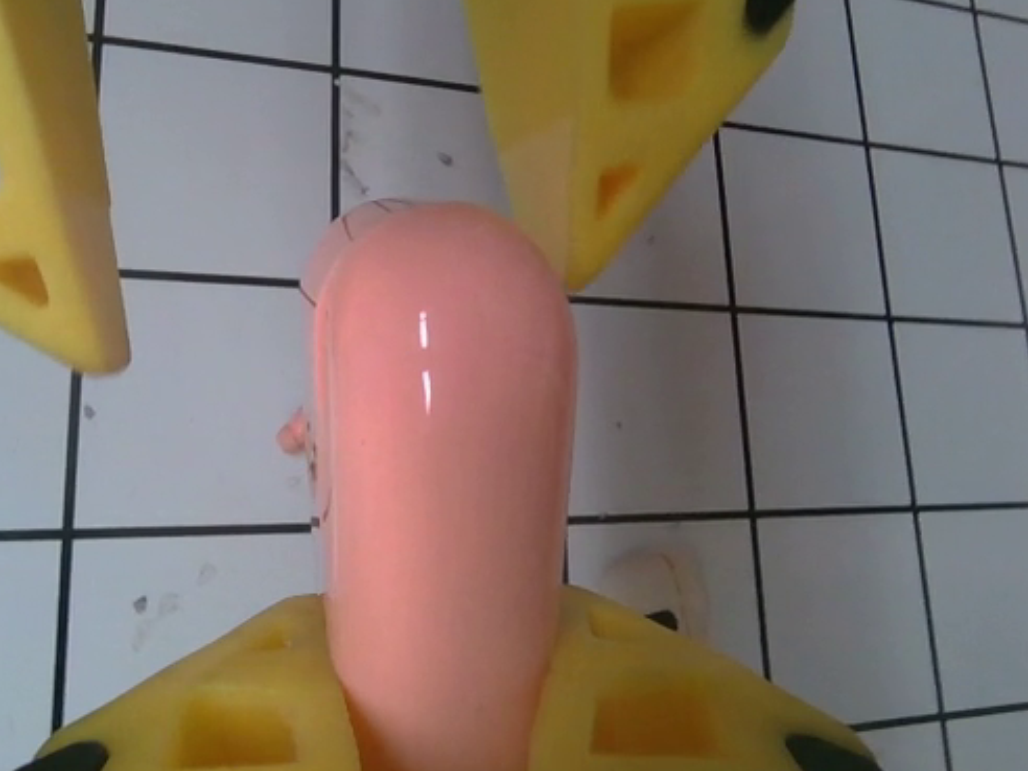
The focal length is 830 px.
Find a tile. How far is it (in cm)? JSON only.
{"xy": [824, 416], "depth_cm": 41.2}
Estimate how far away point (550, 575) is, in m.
0.070
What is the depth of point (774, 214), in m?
0.428
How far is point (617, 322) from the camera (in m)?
0.387
